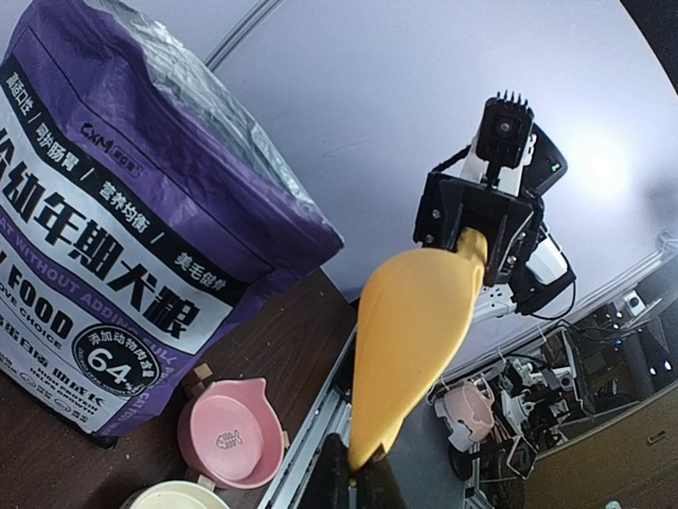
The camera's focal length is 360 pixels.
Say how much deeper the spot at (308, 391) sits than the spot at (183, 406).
207 mm
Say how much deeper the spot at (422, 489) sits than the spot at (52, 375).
431 mm
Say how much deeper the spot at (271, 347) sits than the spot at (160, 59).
403 mm
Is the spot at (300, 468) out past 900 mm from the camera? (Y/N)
N
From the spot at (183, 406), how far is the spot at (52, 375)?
180 mm
